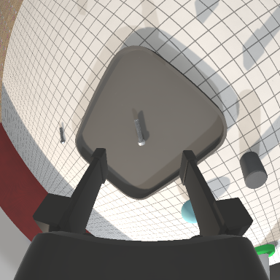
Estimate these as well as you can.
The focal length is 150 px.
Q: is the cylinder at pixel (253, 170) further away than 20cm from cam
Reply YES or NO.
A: NO
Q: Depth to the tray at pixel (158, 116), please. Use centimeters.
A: 17.2cm
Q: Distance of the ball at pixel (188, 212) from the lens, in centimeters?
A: 18.6cm
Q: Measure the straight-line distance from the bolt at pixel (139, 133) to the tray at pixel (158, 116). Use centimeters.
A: 3.2cm
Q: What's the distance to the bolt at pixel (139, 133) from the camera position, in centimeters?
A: 18.5cm
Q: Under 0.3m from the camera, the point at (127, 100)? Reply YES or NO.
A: YES
